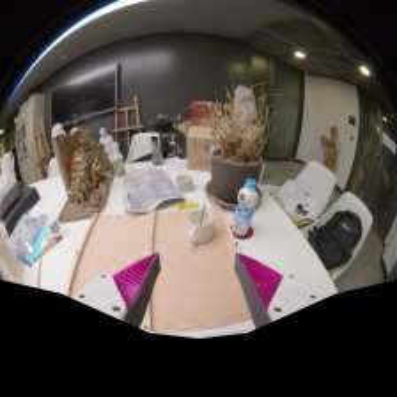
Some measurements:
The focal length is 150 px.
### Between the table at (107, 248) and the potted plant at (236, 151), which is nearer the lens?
table

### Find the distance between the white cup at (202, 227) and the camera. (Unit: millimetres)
459

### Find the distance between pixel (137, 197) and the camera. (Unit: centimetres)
70.7

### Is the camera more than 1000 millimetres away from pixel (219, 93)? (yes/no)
yes

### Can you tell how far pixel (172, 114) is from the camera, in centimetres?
224.8

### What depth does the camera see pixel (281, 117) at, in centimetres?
283.8

